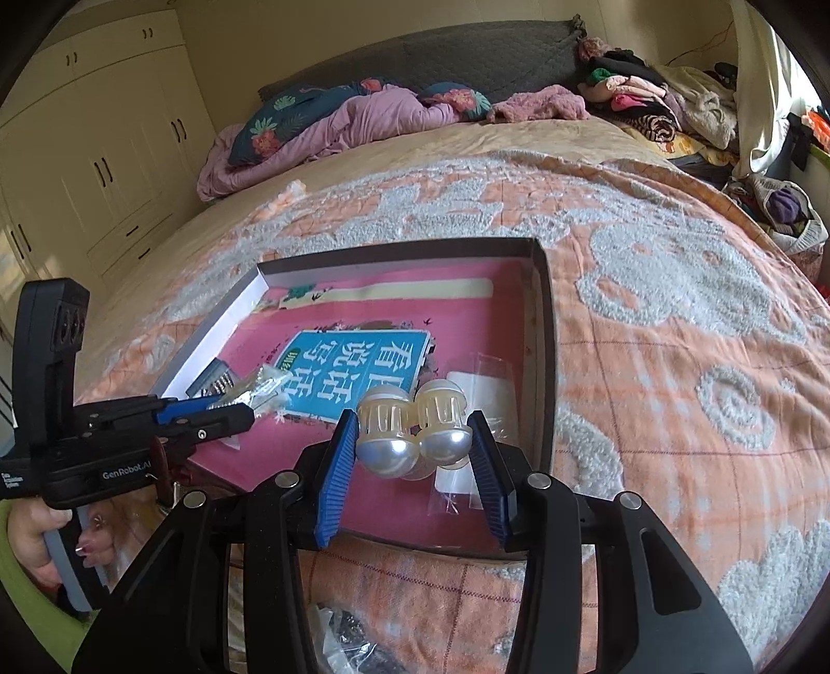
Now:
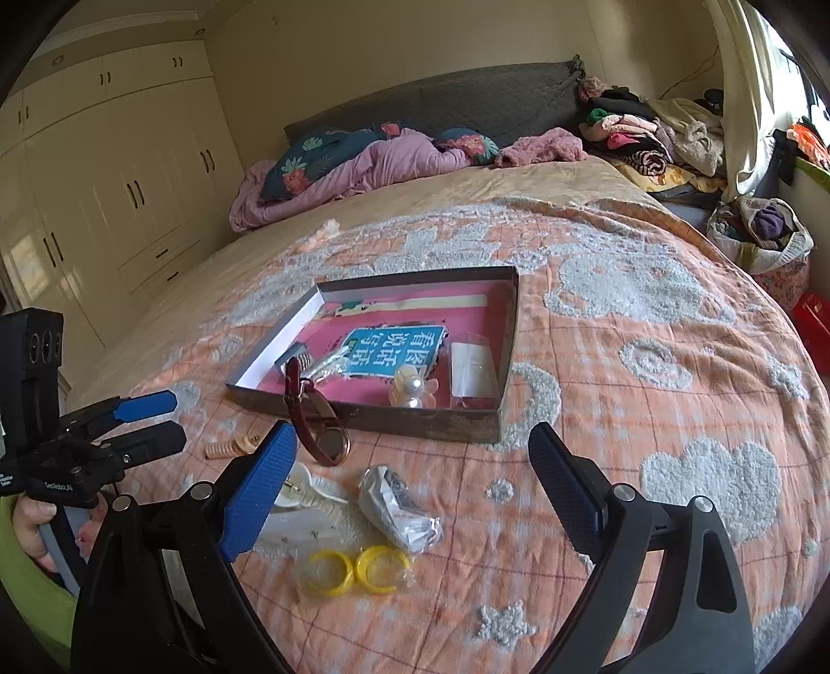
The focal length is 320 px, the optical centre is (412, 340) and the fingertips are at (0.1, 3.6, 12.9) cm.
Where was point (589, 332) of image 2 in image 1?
[652, 352]
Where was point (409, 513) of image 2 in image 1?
out of view
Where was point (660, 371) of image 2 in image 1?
[745, 421]
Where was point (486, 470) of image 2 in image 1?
[495, 614]
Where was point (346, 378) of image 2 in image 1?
[279, 419]
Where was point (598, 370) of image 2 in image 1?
[674, 426]
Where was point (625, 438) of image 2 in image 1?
[707, 550]
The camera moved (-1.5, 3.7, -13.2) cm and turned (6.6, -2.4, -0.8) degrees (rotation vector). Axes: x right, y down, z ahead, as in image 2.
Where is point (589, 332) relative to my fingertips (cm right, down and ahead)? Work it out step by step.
Match in image 1: (652, 352)
Lens distortion: too large to triangulate
Depth ≈ 29.0 cm
Right of the camera ≈ 18.0 cm
Down from the camera ≈ -0.8 cm
From the fingertips = (right, down, depth) - fingertips = (18.0, -0.8, 29.0) - (0.1, 3.6, 12.9) = (17.9, -4.4, 16.1) cm
Is that point where the fingertips would close? no
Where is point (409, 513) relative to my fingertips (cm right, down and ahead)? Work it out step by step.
Match in image 1: out of view, so can't triangulate
Depth ≈ 18.6 cm
Right of the camera ≈ -0.2 cm
Down from the camera ≈ 11.3 cm
From the fingertips = (right, down, depth) - fingertips = (-0.2, 11.3, 18.6) - (0.1, 3.6, 12.9) = (-0.3, 7.7, 5.7) cm
Is that point where the fingertips would close? no
